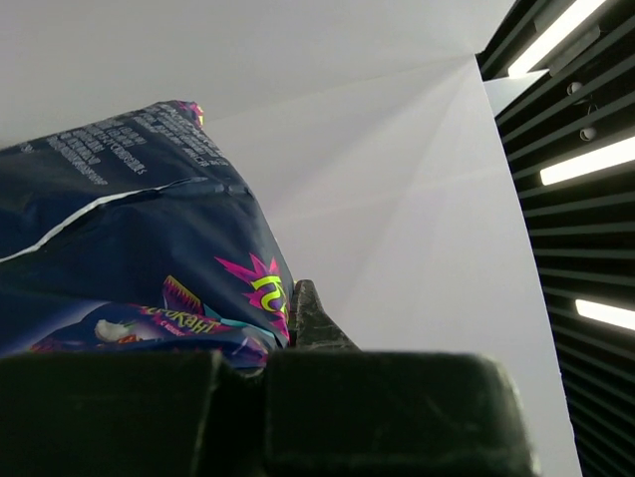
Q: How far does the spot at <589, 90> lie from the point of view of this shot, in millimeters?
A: About 2320 mm
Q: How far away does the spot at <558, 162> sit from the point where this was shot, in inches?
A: About 103.6 in
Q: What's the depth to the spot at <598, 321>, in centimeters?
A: About 274.1 cm
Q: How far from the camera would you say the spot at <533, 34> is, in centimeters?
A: About 260.6 cm
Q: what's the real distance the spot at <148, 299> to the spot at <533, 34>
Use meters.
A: About 3.208 m
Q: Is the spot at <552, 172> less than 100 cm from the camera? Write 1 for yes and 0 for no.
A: 0
